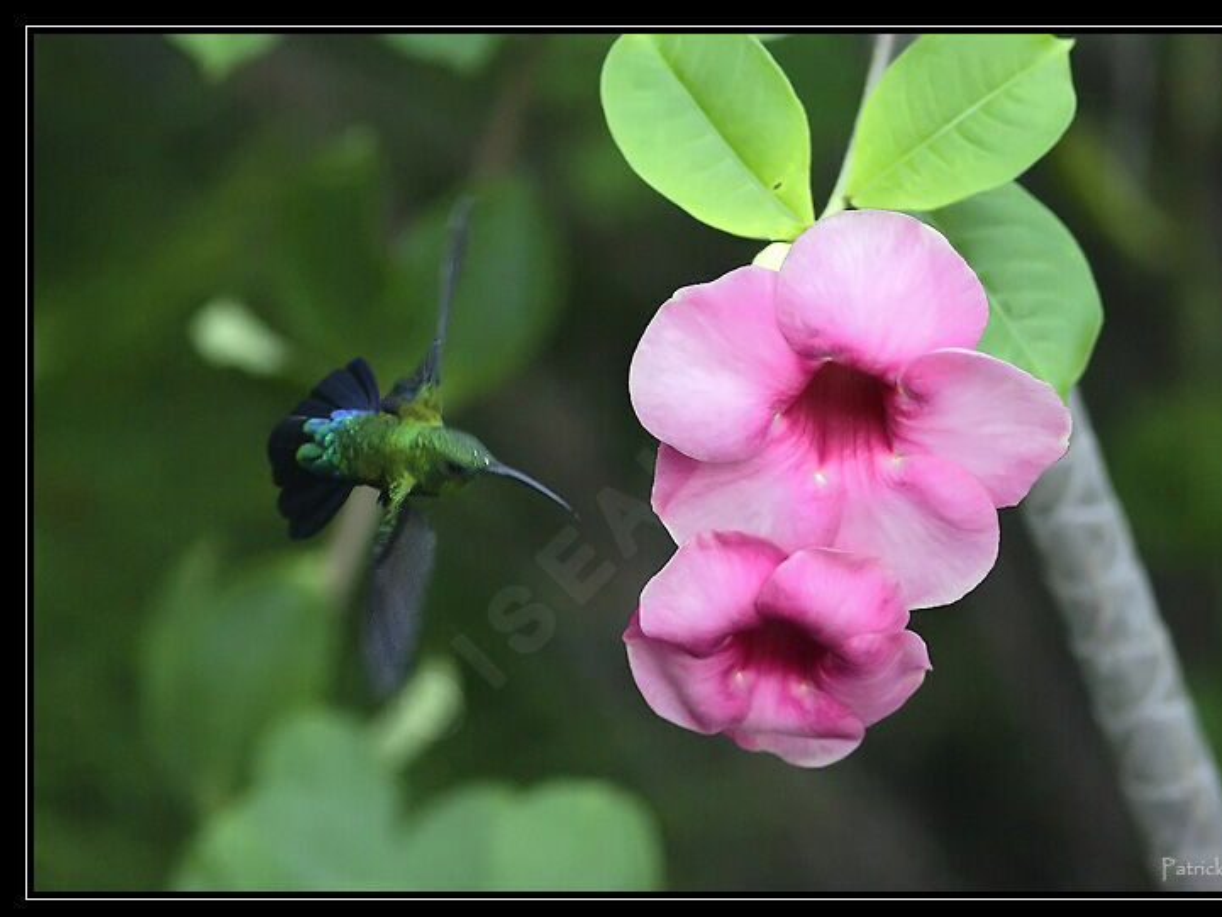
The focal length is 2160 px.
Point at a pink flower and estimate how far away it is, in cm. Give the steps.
Pixel: (844, 404)
Endpoints: (638, 346), (1058, 458)
Size in pixels = sqrt((1058 - 638)**2 + (458 - 346)**2) = 435 px
Physical size ~ 8.0 cm
Depth = focal length * physical size / size in pixels = 2160 * 8.0 / 435 = 39.7 cm
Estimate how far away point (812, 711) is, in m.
0.416
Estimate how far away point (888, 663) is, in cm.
40.2
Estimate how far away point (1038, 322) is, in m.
0.430
